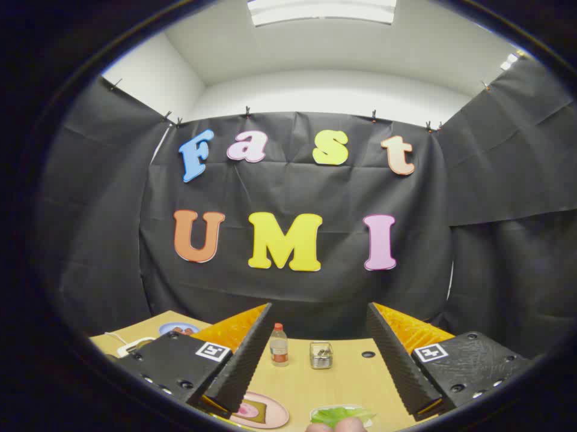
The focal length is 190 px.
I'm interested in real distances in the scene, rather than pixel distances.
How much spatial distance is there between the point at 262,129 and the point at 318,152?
0.41 m

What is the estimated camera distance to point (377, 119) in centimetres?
101.2

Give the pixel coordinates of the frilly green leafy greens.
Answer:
(342, 415)

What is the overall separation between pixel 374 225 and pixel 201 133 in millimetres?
1298

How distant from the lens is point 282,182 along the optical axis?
100.9cm

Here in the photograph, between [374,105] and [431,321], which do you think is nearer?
[431,321]

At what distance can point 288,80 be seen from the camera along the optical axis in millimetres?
1253

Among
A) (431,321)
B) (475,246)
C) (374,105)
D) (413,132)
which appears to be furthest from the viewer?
(374,105)

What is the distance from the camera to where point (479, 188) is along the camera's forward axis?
0.55 metres

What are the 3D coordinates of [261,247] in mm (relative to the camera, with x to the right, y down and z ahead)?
(-138, 178, 956)

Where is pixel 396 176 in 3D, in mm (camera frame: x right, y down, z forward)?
(581, -255, 919)

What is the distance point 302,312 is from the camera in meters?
0.85

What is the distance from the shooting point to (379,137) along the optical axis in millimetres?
986

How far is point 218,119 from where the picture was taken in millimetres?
1144

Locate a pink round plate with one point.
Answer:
(279, 414)

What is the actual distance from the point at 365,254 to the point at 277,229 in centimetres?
46.0

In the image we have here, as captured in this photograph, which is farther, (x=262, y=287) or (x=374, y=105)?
(x=374, y=105)

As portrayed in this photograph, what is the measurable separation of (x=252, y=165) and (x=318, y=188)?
0.40 metres

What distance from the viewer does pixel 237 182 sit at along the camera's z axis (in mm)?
1038
